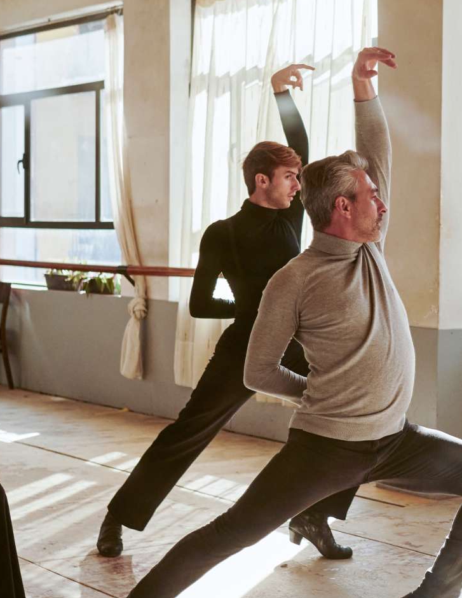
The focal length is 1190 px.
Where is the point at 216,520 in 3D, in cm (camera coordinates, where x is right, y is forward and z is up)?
(-4, 307, -58)

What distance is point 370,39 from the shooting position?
6.50m

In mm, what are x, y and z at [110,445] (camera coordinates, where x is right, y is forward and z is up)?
(-715, 6986, -867)

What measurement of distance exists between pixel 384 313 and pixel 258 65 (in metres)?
4.43

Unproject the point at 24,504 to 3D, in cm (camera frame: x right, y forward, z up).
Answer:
(-94, 538, -94)

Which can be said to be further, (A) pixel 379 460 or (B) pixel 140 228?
(B) pixel 140 228

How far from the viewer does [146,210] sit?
26.8 ft

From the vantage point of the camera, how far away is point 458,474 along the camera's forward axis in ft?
10.3

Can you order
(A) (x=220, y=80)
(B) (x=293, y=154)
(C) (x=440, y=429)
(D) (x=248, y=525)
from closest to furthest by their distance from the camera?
(D) (x=248, y=525) → (B) (x=293, y=154) → (C) (x=440, y=429) → (A) (x=220, y=80)

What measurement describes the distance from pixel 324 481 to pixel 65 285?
20.8ft

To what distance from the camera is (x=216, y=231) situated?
4172mm

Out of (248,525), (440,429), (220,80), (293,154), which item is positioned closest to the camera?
(248,525)

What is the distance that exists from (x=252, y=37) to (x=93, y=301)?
247 centimetres

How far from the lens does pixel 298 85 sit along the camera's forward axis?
395cm

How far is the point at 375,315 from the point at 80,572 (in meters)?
1.82

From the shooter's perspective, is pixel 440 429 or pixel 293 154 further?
pixel 440 429

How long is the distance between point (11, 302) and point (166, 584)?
6858mm

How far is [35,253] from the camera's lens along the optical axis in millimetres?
9857

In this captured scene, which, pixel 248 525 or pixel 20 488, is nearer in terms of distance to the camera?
pixel 248 525

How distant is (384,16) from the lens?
576 cm

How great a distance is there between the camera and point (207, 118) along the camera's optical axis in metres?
7.56

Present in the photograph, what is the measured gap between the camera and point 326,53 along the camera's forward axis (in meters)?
6.73

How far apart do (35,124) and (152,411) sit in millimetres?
2847
